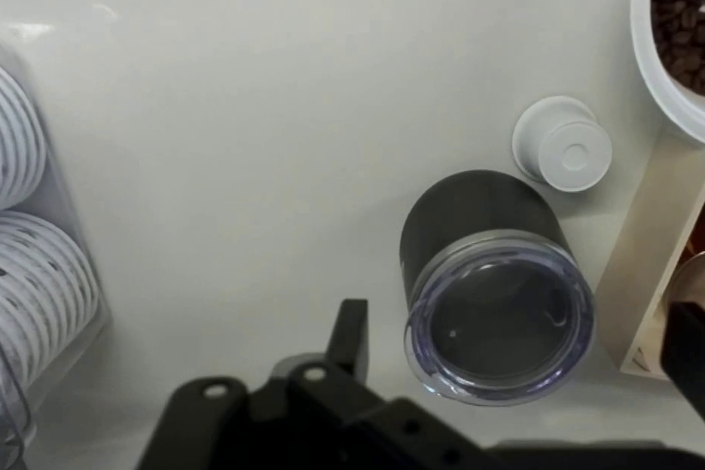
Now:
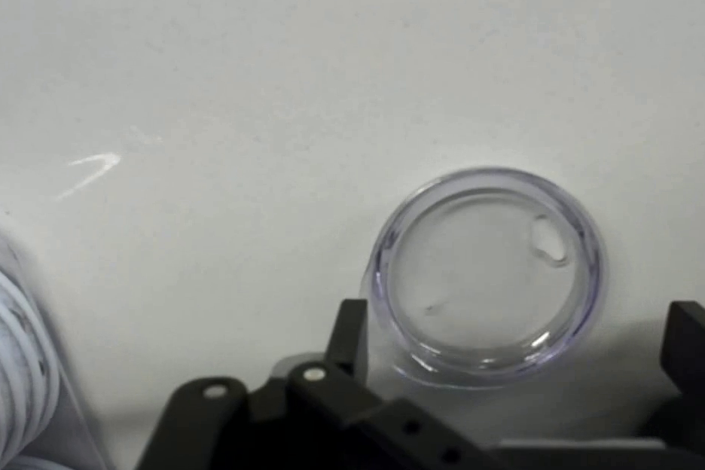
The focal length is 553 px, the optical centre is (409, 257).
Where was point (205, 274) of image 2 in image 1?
[145, 85]
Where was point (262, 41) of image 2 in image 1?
out of view
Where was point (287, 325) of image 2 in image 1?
[200, 126]
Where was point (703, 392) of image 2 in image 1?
on the gripper
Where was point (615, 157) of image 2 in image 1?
[402, 18]
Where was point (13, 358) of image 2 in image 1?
[18, 126]
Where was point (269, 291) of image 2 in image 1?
[188, 100]
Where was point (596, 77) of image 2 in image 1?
out of view
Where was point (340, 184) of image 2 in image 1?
[232, 27]
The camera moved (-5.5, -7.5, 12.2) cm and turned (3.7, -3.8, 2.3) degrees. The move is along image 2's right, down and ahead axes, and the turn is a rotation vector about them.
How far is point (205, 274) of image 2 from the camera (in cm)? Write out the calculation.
In image 1: (145, 85)
Lens distortion: small
With the camera's turn undone = (145, 85) rotated by (-3.7, 3.8, -2.3) degrees = (187, 137)
Disparity in y = 137 - 274 = -137 px
Pixels from centre = 137 - 257 = -120 px
Depth = (focal length × move down - pixels from centre × move ahead) / disparity = (553 × (-7.5) - (-120) × 12.2) / (-137) = (-4147.5 - (-1464)) / (-137) = -2683.5 / (-137) = 19.6 cm
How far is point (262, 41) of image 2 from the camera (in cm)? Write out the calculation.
In image 1: out of view, so can't triangulate
Depth by eye ≈ 16.7 cm
